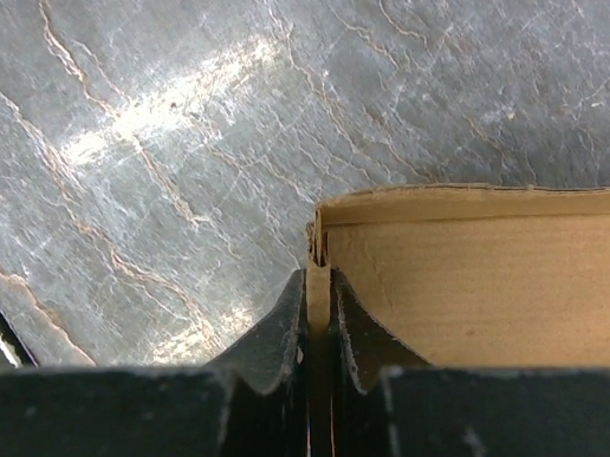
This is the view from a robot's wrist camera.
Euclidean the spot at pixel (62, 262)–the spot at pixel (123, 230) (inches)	1
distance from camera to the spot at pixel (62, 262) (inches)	6
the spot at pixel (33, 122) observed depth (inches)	6
